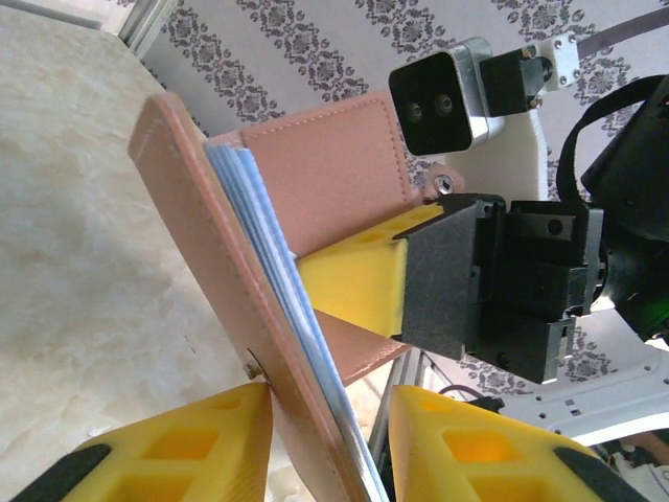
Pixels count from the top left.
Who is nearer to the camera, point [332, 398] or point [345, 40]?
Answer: point [332, 398]
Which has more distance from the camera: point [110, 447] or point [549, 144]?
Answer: point [549, 144]
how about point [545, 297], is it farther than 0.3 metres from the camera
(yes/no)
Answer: no
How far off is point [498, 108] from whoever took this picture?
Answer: 0.162 metres
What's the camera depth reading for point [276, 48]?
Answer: 0.683 metres
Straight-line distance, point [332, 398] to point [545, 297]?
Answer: 0.109 metres
